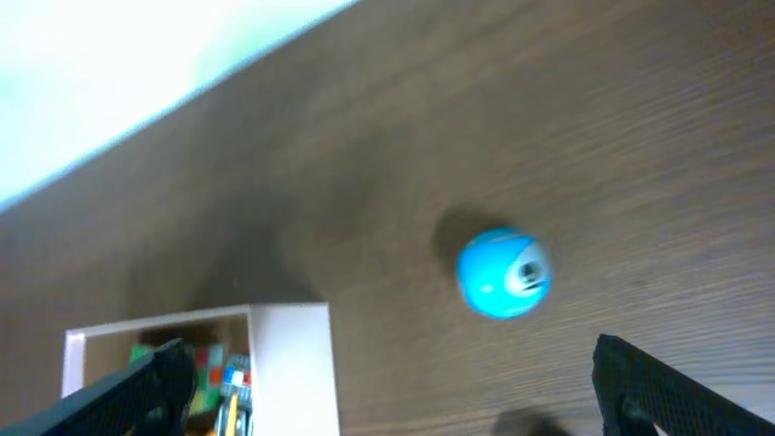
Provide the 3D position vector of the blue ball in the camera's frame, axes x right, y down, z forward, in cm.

(7.5, 3.2, 24.3)

